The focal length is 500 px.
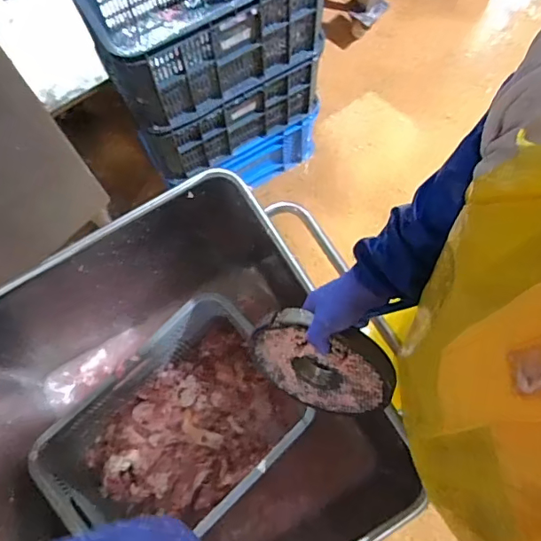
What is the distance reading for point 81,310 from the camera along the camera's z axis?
1.11m

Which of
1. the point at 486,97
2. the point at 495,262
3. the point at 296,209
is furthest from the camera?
the point at 486,97

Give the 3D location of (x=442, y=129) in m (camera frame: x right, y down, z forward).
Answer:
(0.605, -0.493, 1.767)

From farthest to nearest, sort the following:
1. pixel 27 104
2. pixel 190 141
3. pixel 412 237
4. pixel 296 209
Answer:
pixel 190 141 > pixel 27 104 > pixel 296 209 > pixel 412 237

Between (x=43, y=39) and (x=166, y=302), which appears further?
(x=43, y=39)

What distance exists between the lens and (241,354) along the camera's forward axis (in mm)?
1260

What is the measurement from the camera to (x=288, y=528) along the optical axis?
3.755 feet

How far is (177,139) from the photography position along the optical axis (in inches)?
49.89

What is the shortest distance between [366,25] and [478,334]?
181.0 cm

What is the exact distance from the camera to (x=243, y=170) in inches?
62.66

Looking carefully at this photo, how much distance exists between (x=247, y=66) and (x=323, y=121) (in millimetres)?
614

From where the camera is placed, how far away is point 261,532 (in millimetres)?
1124

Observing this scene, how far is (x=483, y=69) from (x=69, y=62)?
1424mm

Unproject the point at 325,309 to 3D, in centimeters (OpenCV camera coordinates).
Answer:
(6.8, 4.9, 62.1)

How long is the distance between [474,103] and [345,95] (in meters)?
0.46

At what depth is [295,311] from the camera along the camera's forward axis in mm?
667

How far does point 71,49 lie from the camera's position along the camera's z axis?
5.204ft

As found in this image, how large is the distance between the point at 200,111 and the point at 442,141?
0.95 m

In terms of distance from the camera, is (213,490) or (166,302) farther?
(166,302)

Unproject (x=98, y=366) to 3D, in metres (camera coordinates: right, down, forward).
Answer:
(-0.442, 0.246, 1.290)

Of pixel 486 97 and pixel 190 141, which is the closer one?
pixel 190 141

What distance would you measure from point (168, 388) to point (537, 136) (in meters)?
1.06

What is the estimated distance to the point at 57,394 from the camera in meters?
1.28
